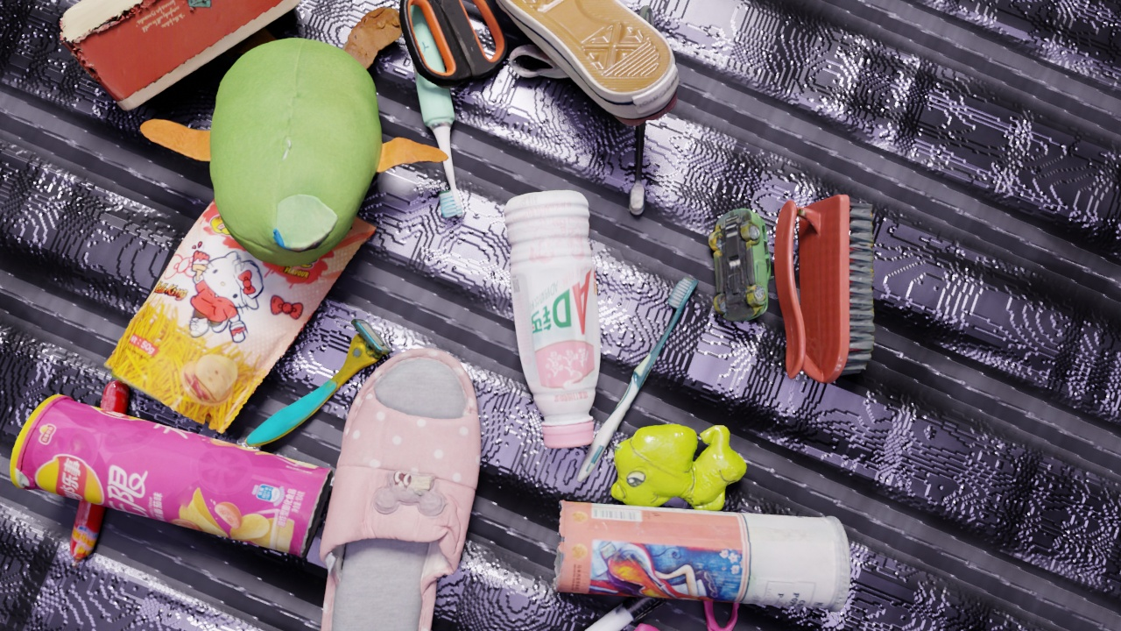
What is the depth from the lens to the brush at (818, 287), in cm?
63.9
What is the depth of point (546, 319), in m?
0.60
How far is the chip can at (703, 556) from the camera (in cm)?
61.5
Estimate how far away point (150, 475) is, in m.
0.57
